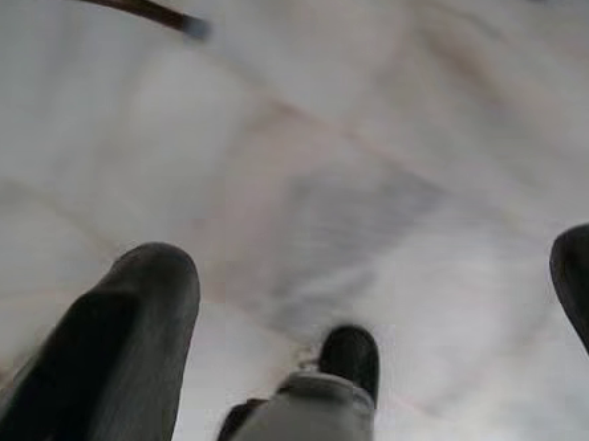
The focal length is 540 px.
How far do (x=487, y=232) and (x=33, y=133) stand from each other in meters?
0.663

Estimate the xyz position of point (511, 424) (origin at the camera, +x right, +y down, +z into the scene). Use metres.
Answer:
(0.246, 0.232, 0.594)

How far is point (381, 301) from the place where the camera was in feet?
2.040

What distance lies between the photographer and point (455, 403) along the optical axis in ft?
1.974

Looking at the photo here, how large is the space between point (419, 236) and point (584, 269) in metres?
0.547

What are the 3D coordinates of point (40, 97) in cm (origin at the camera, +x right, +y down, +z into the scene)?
(-38.1, -18.5, 82.2)

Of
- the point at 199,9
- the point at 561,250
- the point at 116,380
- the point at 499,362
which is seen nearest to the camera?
the point at 116,380

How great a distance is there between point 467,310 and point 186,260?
1.845 ft

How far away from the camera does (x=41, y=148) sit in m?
0.811

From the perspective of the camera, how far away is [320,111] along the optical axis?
0.661 meters

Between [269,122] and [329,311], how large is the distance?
0.796ft

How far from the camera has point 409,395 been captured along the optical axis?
1.992 feet

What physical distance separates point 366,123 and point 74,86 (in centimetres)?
44.8

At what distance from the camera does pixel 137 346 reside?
6.8 cm

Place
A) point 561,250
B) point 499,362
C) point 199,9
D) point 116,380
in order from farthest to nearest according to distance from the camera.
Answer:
point 199,9
point 499,362
point 561,250
point 116,380

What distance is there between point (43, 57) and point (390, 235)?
0.592 metres

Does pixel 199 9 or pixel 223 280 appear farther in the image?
pixel 199 9

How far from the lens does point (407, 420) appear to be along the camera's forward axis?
60.4cm

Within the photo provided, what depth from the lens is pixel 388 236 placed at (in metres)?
0.629

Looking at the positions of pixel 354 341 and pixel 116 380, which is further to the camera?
pixel 354 341

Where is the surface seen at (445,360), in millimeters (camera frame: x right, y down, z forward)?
(174, 162, 608)

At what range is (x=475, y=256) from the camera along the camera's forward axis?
0.618 m
